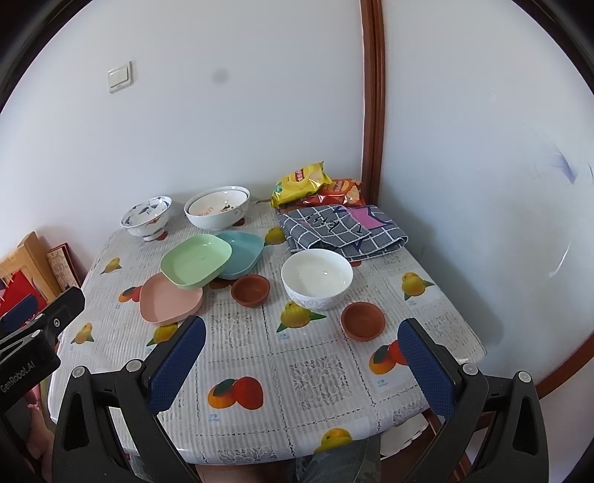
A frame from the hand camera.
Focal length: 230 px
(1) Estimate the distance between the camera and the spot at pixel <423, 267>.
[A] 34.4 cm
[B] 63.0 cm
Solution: B
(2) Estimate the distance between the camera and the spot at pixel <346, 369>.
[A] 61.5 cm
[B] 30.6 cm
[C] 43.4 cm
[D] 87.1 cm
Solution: B
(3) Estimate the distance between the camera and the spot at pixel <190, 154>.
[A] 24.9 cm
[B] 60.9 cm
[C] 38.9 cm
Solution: B
